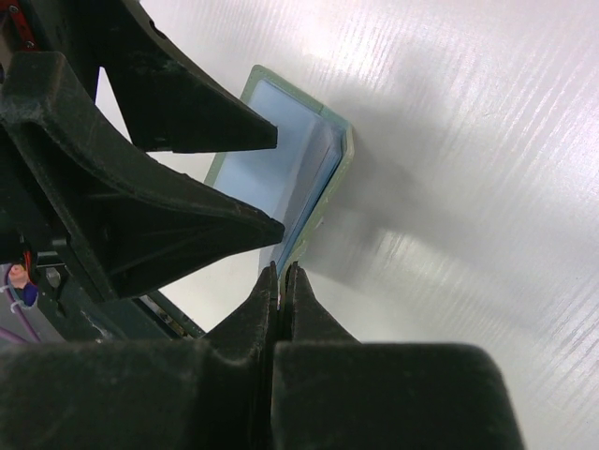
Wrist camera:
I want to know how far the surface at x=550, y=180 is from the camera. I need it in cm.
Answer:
17.0 cm
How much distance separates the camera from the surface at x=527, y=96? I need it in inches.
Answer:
6.7 in
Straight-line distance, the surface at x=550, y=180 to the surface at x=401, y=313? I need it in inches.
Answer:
4.1 in
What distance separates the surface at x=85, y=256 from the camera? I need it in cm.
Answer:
12.5 cm
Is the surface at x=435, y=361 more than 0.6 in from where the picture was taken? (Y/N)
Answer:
Y
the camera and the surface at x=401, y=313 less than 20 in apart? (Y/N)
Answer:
Y
